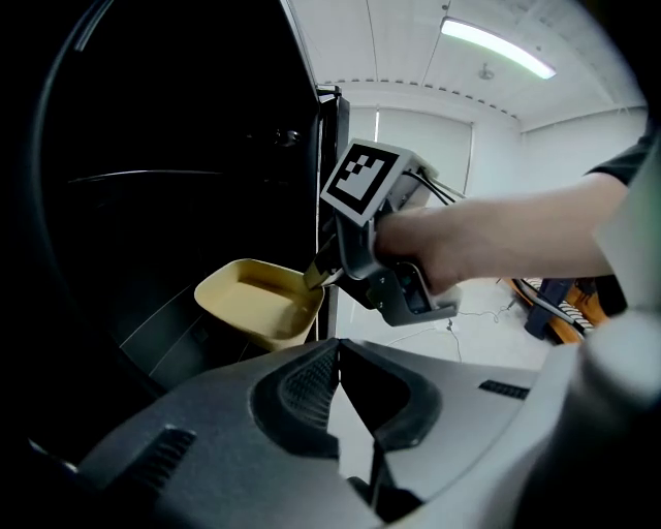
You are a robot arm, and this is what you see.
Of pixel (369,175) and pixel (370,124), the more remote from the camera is pixel (370,124).
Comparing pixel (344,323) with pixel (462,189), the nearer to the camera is pixel (344,323).
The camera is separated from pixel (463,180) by 7.0 feet.
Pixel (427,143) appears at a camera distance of 6.8 feet.
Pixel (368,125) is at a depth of 7.3 feet.
